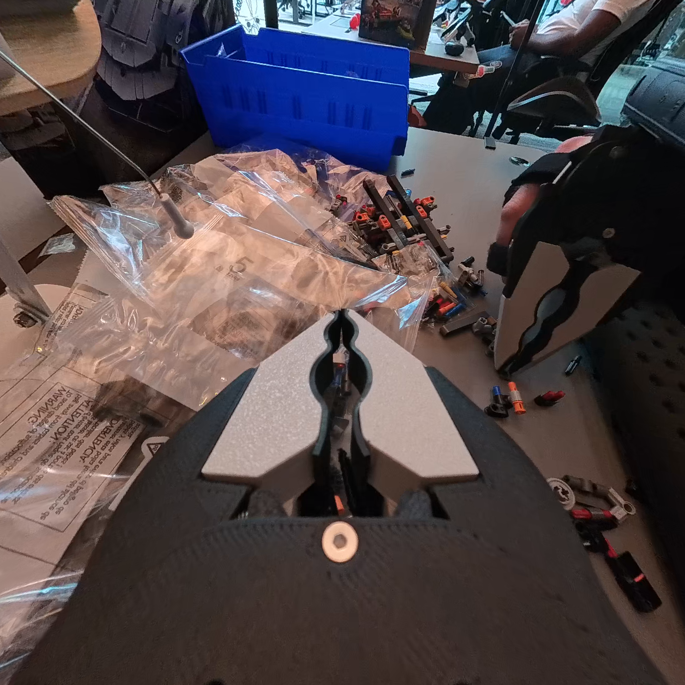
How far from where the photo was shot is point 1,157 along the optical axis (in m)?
1.598

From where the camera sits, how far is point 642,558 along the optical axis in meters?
0.171

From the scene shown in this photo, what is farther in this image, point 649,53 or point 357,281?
point 649,53

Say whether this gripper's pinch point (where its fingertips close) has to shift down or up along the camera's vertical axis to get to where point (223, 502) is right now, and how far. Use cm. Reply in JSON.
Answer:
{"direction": "down", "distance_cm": 4.8}

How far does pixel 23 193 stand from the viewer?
323mm

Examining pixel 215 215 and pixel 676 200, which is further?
pixel 215 215

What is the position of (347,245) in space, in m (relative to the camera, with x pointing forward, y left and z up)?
(0.287, -0.005, 0.096)

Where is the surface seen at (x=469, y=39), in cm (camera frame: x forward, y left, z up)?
(135.8, -60.1, 143.1)

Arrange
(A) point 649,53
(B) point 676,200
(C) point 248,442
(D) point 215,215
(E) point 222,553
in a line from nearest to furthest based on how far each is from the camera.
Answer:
(E) point 222,553
(C) point 248,442
(B) point 676,200
(D) point 215,215
(A) point 649,53

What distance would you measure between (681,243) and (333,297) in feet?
0.706

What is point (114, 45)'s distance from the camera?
29.6cm

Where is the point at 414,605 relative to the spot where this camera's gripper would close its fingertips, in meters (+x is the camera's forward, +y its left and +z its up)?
(-0.109, -0.010, -0.054)

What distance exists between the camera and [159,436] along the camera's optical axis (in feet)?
0.605

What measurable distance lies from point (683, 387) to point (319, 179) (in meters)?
0.405

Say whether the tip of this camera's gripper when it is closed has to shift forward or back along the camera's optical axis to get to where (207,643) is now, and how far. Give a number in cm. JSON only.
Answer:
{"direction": "back", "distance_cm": 11.3}

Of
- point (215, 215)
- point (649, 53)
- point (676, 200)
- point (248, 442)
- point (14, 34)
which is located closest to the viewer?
point (248, 442)

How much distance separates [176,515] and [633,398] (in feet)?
0.958

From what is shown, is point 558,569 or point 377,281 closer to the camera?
point 558,569

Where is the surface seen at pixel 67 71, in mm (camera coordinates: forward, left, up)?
(125, 120, 118)

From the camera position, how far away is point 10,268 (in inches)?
6.60

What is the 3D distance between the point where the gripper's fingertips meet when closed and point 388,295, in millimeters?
94

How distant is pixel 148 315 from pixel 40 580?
0.478ft

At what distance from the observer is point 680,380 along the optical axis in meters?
0.222

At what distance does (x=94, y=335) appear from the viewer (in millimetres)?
179

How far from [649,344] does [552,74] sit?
185.1 centimetres

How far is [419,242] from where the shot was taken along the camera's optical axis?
0.299 metres

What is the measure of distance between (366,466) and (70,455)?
200mm
